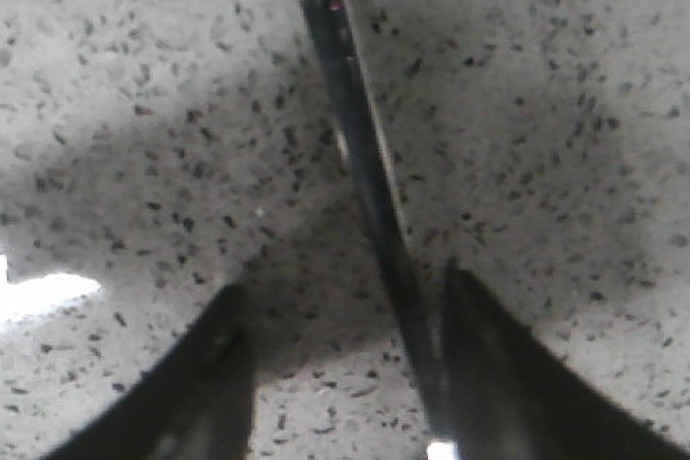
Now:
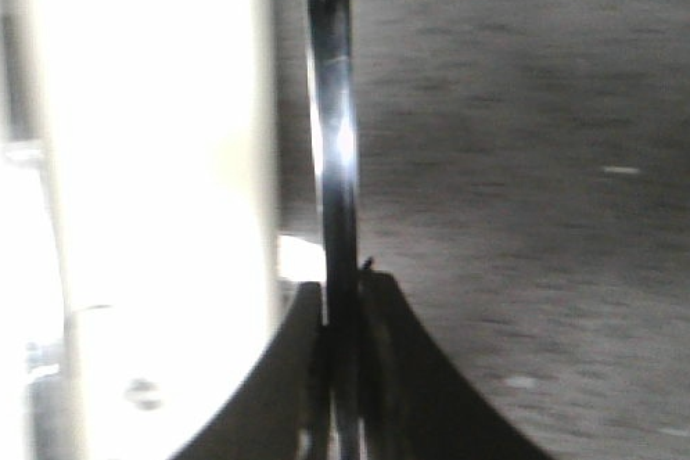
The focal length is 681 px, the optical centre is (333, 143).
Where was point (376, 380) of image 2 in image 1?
on the gripper
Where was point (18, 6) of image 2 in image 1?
out of view
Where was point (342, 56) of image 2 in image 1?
moved
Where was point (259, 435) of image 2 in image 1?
on the gripper
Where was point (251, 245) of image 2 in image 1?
out of view
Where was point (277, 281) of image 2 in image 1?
out of view
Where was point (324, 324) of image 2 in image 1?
on the gripper
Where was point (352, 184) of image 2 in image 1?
moved
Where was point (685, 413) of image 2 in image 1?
out of view
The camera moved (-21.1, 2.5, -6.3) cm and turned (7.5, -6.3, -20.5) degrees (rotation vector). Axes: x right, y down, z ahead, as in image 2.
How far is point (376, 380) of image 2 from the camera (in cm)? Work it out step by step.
Match in image 1: it moves with the camera, so can't triangulate
Depth by eye ≈ 8.4 cm
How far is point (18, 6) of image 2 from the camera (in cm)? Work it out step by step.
Match in image 1: out of view, so can't triangulate
Depth by eye ≈ 19.4 cm
